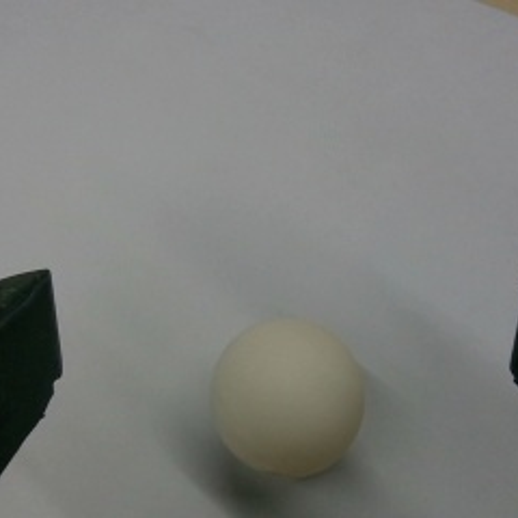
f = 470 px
Operator: Does the cream ball fit in 6 cm of space side to side?
(A) No
(B) Yes
Robot: B
Operator: Along the viewing direction, how far away is the cream ball?
(A) 5.3 cm
(B) 11.1 cm
(C) 1.2 cm
(D) 2.5 cm
Robot: B
